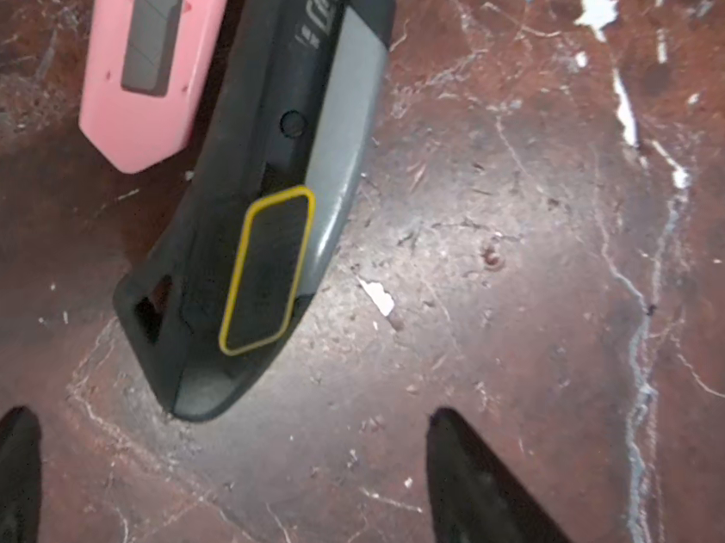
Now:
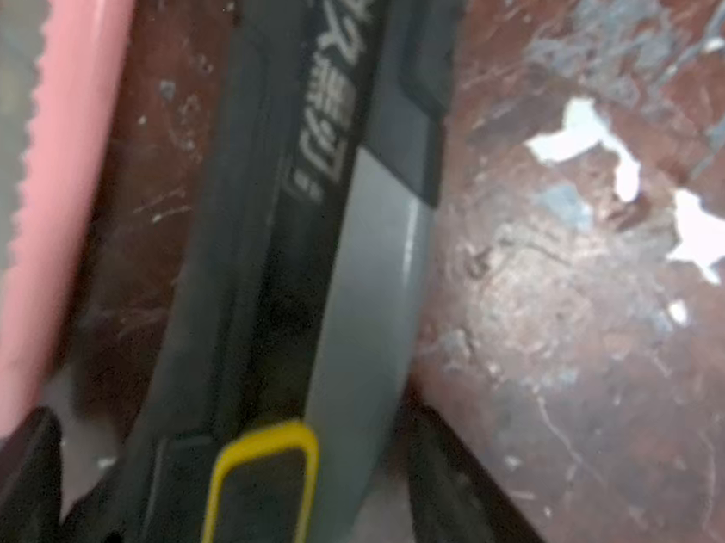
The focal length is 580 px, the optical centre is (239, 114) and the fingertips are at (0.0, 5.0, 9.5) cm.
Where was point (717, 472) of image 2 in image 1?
[600, 172]
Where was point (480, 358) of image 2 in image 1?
[463, 90]
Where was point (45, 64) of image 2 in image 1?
out of view
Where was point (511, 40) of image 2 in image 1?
out of view
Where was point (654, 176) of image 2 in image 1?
out of view
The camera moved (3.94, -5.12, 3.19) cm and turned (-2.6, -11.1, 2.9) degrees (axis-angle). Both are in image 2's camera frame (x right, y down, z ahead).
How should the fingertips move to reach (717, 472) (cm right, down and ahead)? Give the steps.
In image 1: (600, 172)
Lens distortion: small
With the camera's turn undone = (600, 172) rotated by (2.6, 11.1, -2.9) degrees = (781, 128)
Disparity in y = 128 − 472 = -344 px
Pixels from centre = 128 − 114 = 14 px
Depth = (focal length × move down − pixels from centre × move ahead) / disparity = (580 × (-5.12) − 14 × 3.19) / (-344) = (-2969.6 − 44.66) / (-344) = -3014.26 / (-344) = 8.8 cm
Right of the camera ≈ 7.2 cm
Down from the camera ≈ 5.1 cm
Offset = (right, down, depth) − fingertips = (7.2, 5.1, 8.8) − (0.0, 5.0, 9.5) = (7.2, 0.1, -0.7) cm
Between the fingers? no
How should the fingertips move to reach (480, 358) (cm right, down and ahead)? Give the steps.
In image 1: (463, 90)
Lens distortion: small
With the camera's turn undone = (463, 90) rotated by (2.6, 11.1, -2.9) degrees = (603, 44)
Disparity in y = 44 − 358 = -314 px
Pixels from centre = 44 − 114 = -70 px
Depth = (focal length × move down − pixels from centre × move ahead) / disparity = (580 × (-5.12) − (-70) × 3.19) / (-314) = (-2969.6 − (-223.3)) / (-314) = -2746.3 / (-314) = 8.7 cm
Right of the camera ≈ 3.6 cm
Down from the camera ≈ 3.5 cm
Offset = (right, down, depth) − fingertips = (3.6, 3.5, 8.7) − (0.0, 5.0, 9.5) = (3.6, -1.5, -0.8) cm
Between the fingers? maybe
